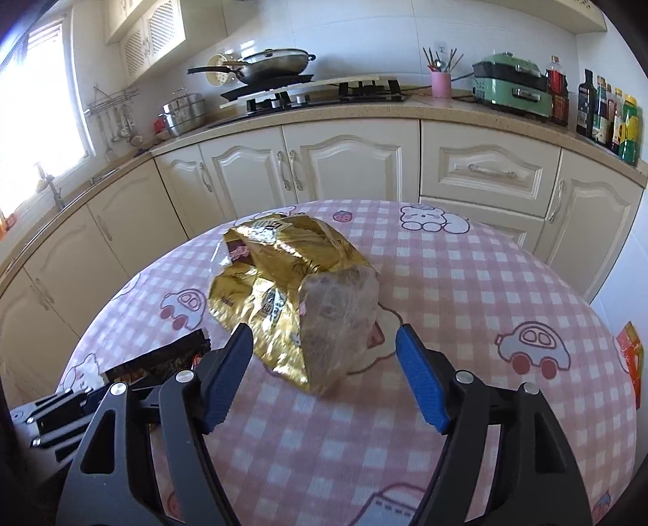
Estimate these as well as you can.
> is the black wrapper at 170,360 further away than 20 cm from cam
no
> Please tell me the depth of the point at 183,187 as seen from the camera. Round it.
103 cm
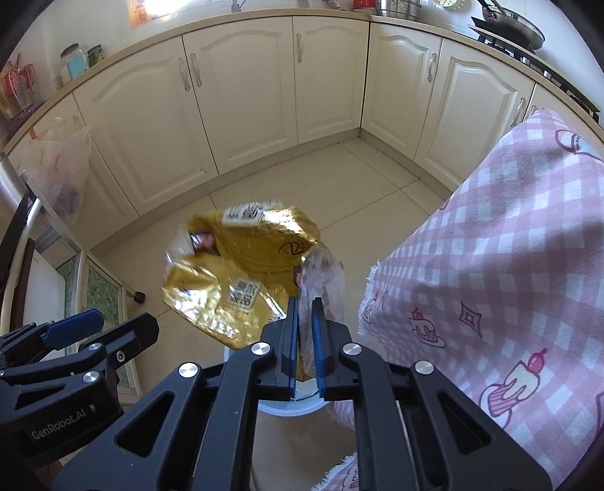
> is the gold bag at 241,279 further away than 6 cm from cam
yes
> Please tell me the depth of the point at 211,265 as seen from the camera. Round it.
15 cm
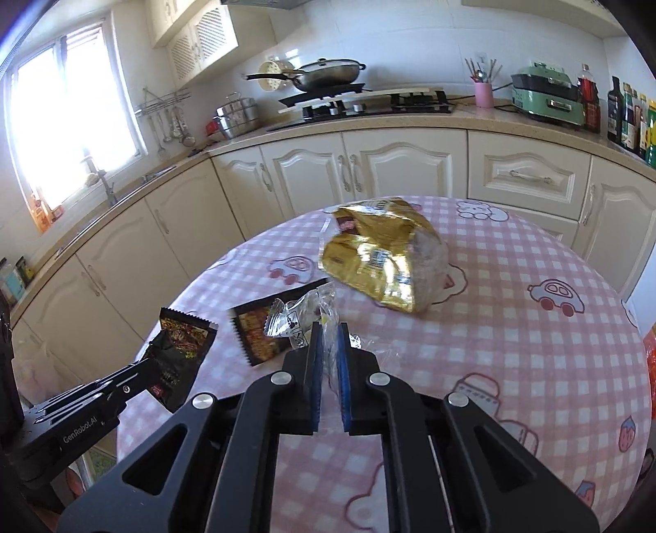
> is the point at 375,333 further away than 40 cm from cam
no
> Please tell me the depth of the large gold foil bag at 386,263 as seen from the camera. Round it.
23 cm
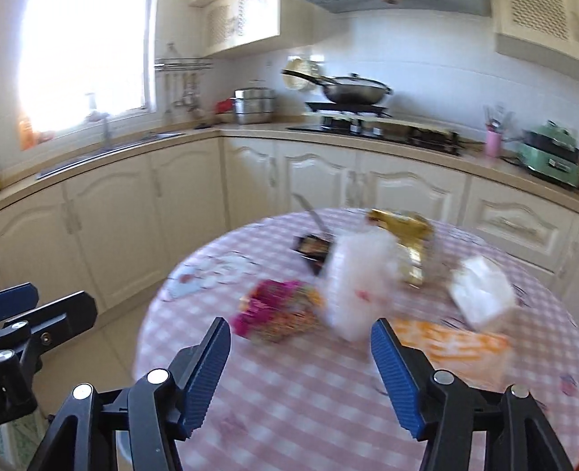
> is the pink wrapper at 278,311 further away than 40 cm from cam
no
> Please tell me the depth of the point at 246,127 as seen from the camera. Round it.
144 cm
